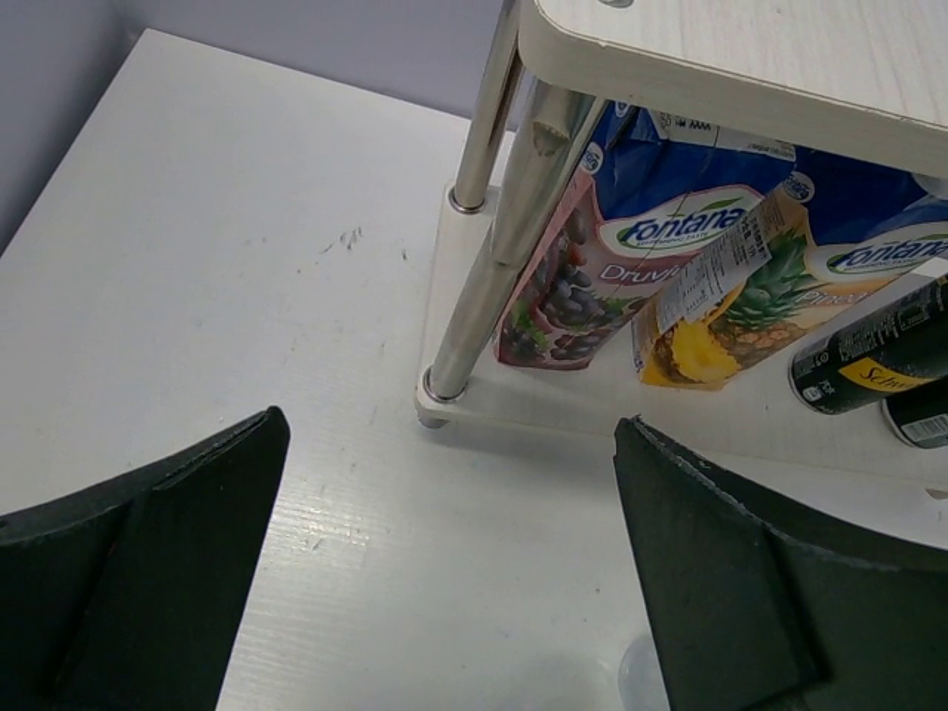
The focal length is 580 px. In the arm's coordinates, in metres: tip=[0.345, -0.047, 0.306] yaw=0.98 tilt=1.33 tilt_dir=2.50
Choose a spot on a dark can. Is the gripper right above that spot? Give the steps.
Dark can: at (886, 354)
Where the gripper would land: (376, 558)
Error right in the image ≈ 0.306 m
Error up in the image ≈ 0.118 m
Image right, in the arm's axes = (cos(yaw), sin(yaw)) = (cos(0.98), sin(0.98)) = (0.557, 0.830)
Image up, in the arm's axes = (-sin(yaw), cos(yaw)) = (-0.830, 0.557)
Move = error right × image right + error up × image up = 0.306 × (0.557, 0.830) + 0.118 × (-0.830, 0.557) = (0.073, 0.320) m
New position = tip + move = (0.345, -0.047) + (0.073, 0.320) = (0.418, 0.273) m
Distance to move = √(0.073² + 0.320²) = 0.328 m
Lined up (within 0.02 m)? 0.328 ≥ 0.02, so no
